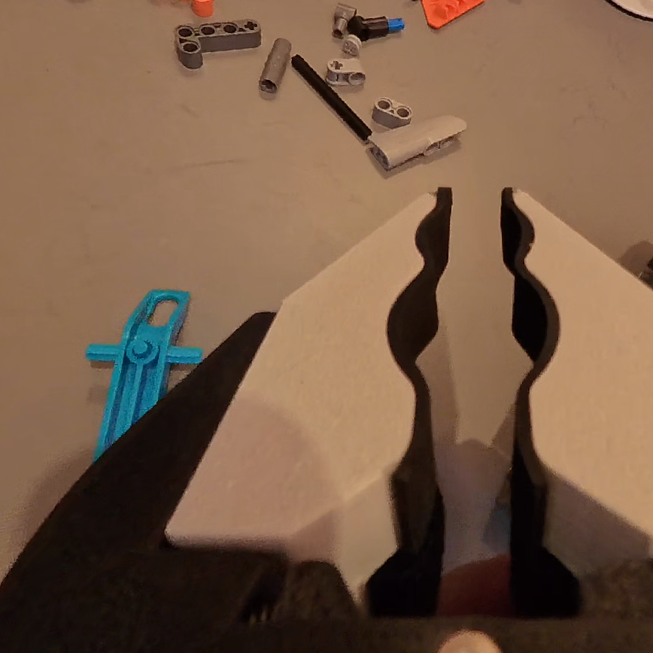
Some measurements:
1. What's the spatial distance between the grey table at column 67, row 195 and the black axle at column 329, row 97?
0.095 meters
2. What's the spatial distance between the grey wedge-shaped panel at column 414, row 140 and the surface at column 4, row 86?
0.140 meters
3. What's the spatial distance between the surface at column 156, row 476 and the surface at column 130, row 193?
0.157 meters
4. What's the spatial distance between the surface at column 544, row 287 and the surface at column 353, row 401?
0.037 meters
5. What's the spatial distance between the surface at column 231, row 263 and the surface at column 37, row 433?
0.068 meters
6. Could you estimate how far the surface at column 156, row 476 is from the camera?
0.078 meters
